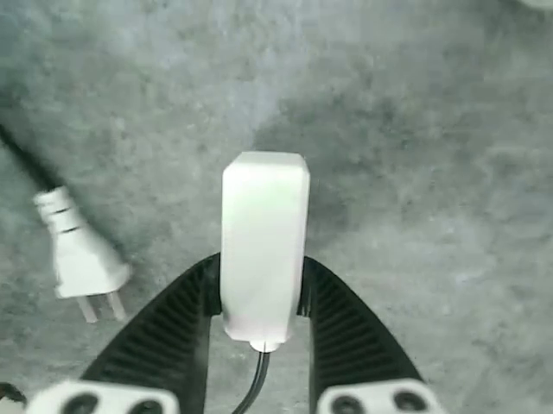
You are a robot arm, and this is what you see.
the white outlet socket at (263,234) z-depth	107 millimetres
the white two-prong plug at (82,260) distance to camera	149 millimetres
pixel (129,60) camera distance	128 millimetres
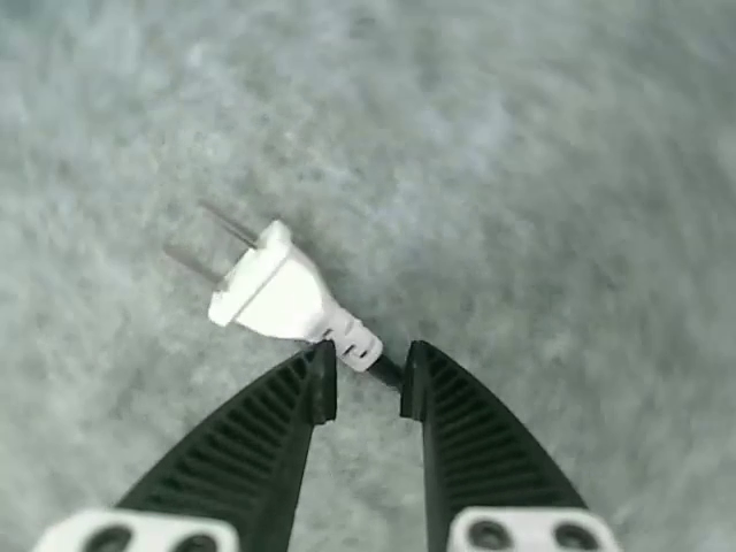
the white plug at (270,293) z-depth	120 millimetres
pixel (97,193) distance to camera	118 millimetres
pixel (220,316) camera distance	123 millimetres
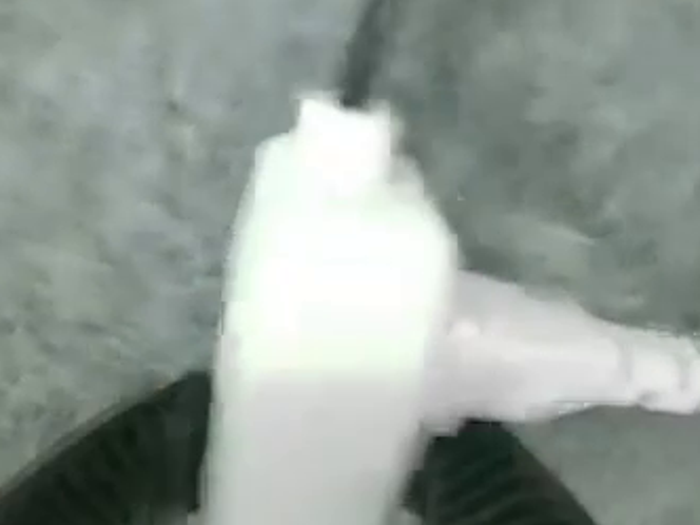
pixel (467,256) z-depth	127 millimetres
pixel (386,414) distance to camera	104 millimetres
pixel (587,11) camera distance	111 millimetres
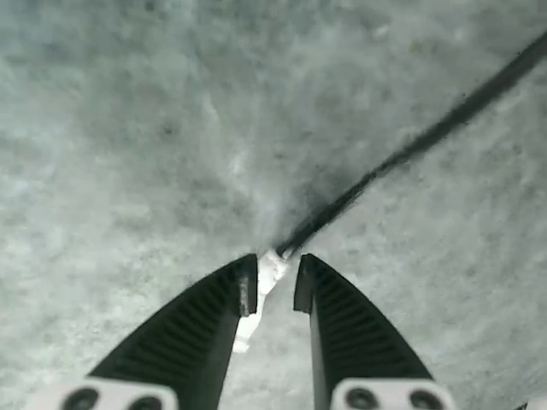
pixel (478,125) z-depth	111 millimetres
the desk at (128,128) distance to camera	103 millimetres
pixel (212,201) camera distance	119 millimetres
